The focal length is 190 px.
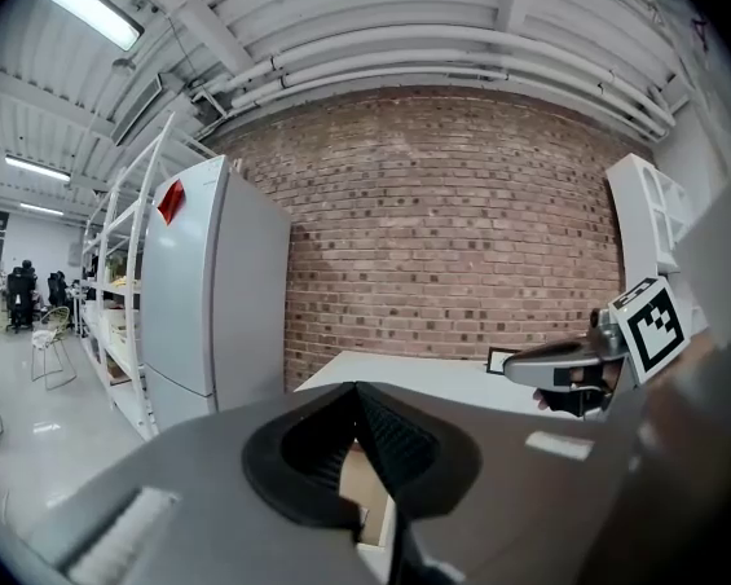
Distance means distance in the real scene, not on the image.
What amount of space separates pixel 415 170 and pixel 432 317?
83.8 centimetres

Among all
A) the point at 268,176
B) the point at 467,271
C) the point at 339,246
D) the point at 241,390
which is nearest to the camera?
the point at 241,390

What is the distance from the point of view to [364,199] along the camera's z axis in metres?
1.05

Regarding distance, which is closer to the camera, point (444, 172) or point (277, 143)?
point (444, 172)

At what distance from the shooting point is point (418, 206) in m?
1.00

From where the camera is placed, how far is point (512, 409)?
1.492 ft

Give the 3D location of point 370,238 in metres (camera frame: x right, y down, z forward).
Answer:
(0.029, -0.293, 1.040)

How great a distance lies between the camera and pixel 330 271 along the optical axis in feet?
3.53

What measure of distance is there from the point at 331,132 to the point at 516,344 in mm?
1746

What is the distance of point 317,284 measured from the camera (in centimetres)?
108.7

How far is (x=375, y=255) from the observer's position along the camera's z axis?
3.384ft

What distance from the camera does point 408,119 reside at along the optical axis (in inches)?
40.32

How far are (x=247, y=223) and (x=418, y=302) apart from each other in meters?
0.88

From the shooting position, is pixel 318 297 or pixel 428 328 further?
pixel 318 297

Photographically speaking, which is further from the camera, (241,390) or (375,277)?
(375,277)

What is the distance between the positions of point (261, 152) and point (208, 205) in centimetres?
111.5

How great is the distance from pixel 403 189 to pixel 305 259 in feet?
2.25

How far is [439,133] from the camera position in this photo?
3.241 feet

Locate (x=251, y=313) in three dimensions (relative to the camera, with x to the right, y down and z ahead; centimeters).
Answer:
(-49.4, 9.4, 77.2)

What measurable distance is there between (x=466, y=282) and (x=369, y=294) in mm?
510

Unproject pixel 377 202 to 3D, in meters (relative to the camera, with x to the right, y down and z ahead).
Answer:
(0.068, -0.506, 1.039)

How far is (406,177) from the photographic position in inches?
39.95

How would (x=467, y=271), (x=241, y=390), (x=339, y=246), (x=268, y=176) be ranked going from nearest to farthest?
(x=241, y=390) < (x=467, y=271) < (x=339, y=246) < (x=268, y=176)
